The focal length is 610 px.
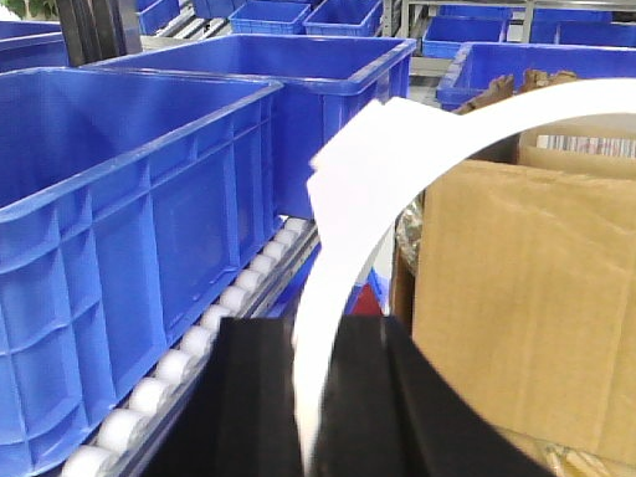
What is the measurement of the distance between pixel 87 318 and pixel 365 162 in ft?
1.008

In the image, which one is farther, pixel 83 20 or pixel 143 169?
pixel 83 20

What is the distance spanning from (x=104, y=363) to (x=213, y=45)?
0.705 meters

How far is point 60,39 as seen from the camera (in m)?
0.973

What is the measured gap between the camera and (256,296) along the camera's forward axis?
1.936 ft

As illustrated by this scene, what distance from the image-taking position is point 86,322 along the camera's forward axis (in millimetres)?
379

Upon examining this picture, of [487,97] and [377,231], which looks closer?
[377,231]

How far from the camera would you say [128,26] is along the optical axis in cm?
92.3

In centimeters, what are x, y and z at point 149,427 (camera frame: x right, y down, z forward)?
(-11.6, 13.0, 43.2)

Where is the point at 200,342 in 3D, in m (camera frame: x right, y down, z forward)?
(-0.097, 0.086, 0.512)

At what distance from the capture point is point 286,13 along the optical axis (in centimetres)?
282.3

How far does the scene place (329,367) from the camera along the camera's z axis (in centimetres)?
10.0

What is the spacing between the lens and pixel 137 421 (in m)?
0.425

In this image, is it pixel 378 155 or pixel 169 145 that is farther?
pixel 169 145

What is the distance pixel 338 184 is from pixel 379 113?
0.068 ft

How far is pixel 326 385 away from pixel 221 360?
0.056 ft

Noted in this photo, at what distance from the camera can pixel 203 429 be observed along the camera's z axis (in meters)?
0.083

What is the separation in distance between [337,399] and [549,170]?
257 millimetres

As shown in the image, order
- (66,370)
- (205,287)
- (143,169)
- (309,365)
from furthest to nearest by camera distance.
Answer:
(205,287)
(143,169)
(66,370)
(309,365)

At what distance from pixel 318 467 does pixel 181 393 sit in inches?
16.06

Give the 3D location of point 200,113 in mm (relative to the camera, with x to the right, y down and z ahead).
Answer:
(-130, -138, 664)

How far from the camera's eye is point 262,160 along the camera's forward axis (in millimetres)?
614

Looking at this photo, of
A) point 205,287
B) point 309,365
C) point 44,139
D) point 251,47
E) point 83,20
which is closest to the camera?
point 309,365
